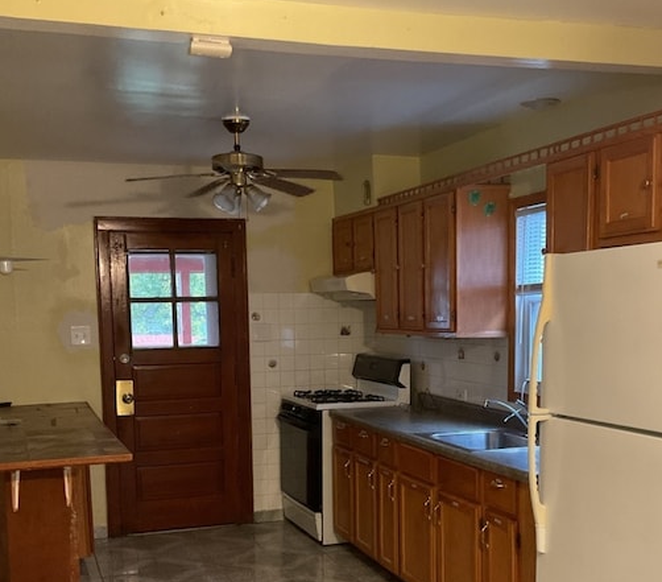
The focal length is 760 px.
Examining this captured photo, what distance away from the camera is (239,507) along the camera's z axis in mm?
5484

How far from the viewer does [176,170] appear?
17.5ft

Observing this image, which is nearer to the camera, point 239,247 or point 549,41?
point 549,41

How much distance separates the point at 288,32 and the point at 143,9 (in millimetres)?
444

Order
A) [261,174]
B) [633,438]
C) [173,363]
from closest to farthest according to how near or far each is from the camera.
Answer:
[633,438], [261,174], [173,363]

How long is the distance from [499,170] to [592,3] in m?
1.33

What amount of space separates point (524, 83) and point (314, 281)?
2598mm

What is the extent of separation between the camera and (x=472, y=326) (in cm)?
397

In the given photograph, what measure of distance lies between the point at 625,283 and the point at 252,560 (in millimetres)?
3274

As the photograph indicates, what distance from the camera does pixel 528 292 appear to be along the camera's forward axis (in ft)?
12.7

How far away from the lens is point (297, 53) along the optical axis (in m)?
2.61

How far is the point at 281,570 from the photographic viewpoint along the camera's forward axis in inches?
178

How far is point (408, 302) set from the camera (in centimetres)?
451

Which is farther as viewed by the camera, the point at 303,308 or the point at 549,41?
the point at 303,308

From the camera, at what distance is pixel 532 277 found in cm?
389

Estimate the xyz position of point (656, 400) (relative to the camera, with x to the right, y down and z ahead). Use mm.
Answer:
(938, 316, 2183)

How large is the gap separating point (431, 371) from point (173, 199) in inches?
84.8

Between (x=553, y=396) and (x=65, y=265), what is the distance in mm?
3593

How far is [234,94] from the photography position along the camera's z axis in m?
3.43

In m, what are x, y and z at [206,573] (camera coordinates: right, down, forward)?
(-0.74, 1.67, 4.52)

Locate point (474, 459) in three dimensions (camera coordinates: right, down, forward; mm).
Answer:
(617, 727, 3275)

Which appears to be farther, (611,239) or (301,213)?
(301,213)

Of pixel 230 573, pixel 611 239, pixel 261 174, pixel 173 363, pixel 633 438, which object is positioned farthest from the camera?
pixel 173 363
